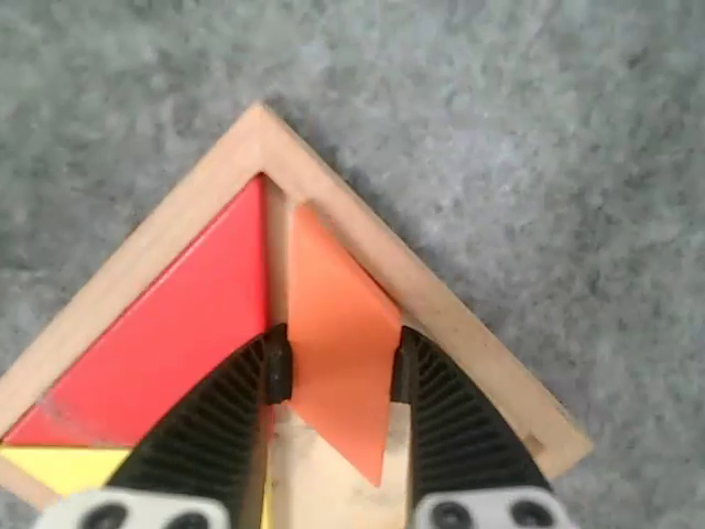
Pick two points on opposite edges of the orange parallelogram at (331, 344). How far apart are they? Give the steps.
Actual size ≈ 2.5 cm
Edges: (291, 344), (398, 344)
Apparent size = 398 - 291 = 107 px
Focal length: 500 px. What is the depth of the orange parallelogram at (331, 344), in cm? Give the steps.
Depth = focal length · actual size / apparent size = 500 · 2.5 / 107 = 11.7 cm
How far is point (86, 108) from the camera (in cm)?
11.2
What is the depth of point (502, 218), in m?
0.124
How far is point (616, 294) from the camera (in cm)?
13.2
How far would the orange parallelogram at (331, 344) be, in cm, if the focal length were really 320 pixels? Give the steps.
Depth = focal length · actual size / apparent size = 320 · 2.5 / 107 = 7.5 cm
